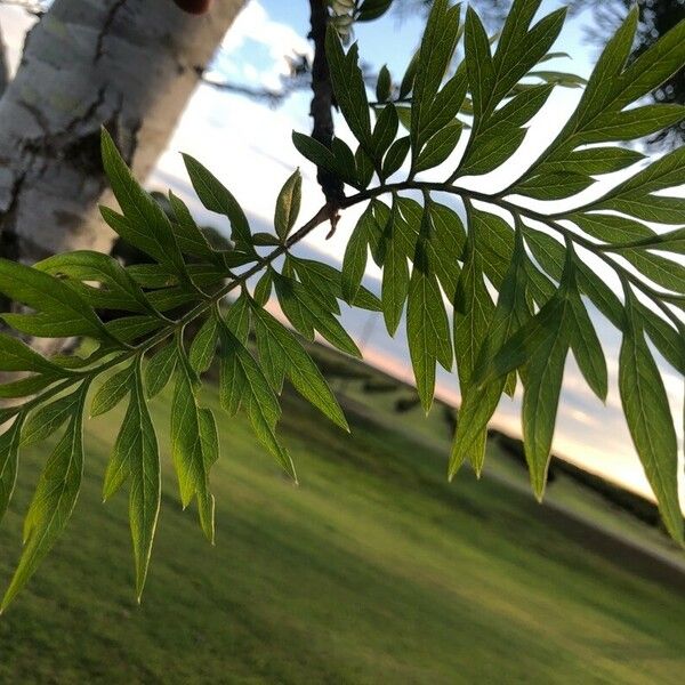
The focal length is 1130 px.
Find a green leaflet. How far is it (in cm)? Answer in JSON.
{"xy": [649, 417], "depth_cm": 30.5}
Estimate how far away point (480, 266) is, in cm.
33.4
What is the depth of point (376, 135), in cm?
32.3
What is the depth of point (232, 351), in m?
0.336
